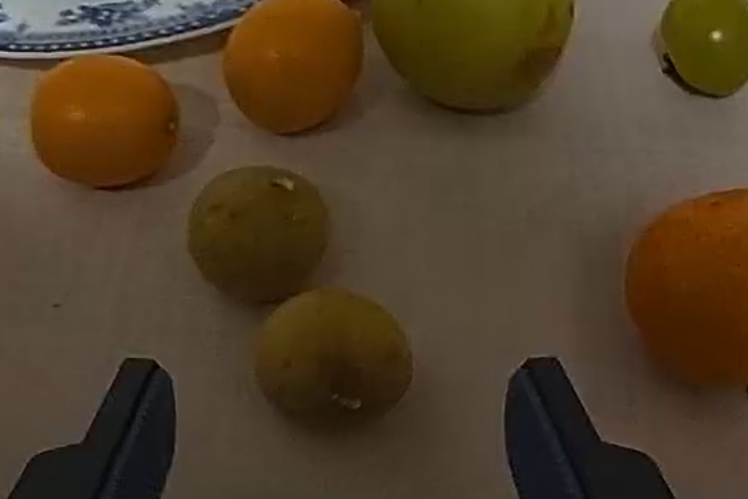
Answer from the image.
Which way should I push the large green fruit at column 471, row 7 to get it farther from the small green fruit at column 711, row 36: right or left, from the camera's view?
left
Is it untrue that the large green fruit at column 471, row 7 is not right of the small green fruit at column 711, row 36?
no
